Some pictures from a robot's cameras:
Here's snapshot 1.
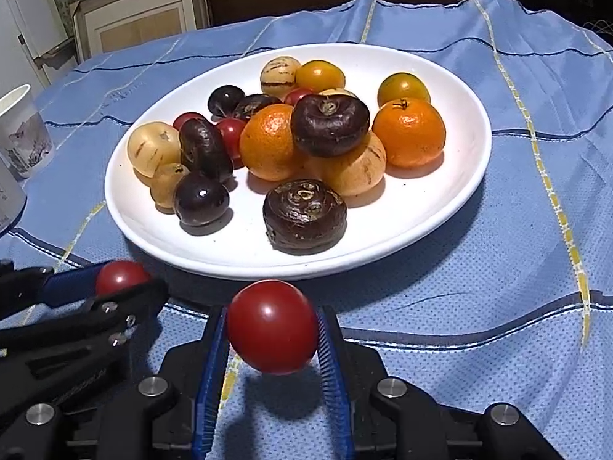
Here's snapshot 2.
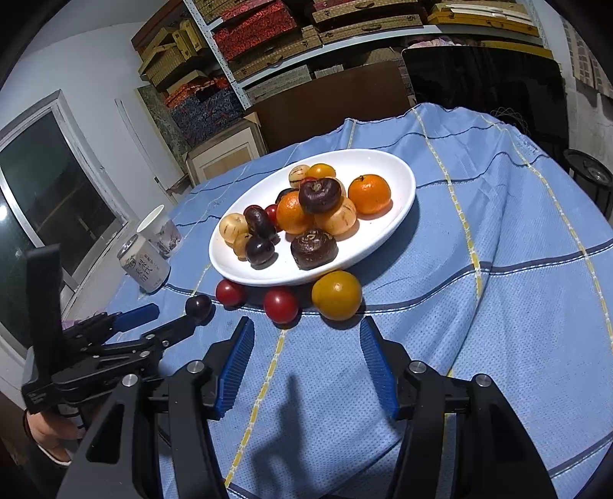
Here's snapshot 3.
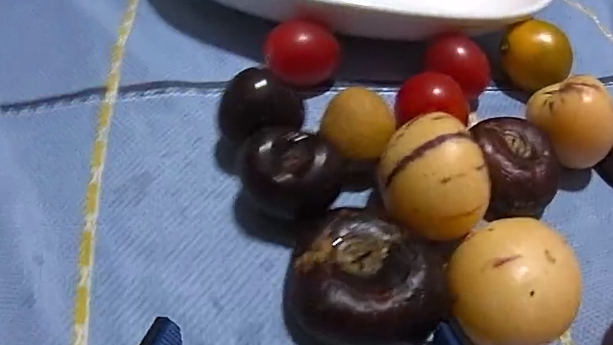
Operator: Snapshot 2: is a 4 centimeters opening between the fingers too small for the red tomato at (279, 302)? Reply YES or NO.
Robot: NO
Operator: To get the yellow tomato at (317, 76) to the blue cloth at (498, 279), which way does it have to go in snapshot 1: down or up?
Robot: Down
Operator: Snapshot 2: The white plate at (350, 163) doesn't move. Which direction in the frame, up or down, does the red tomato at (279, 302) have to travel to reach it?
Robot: Up
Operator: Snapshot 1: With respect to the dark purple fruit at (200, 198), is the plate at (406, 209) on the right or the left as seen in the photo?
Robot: Right
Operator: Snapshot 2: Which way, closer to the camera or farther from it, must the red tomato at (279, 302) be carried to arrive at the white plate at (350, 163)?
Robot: Farther
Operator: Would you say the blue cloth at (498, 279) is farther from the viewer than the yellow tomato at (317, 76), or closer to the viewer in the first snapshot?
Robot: Closer
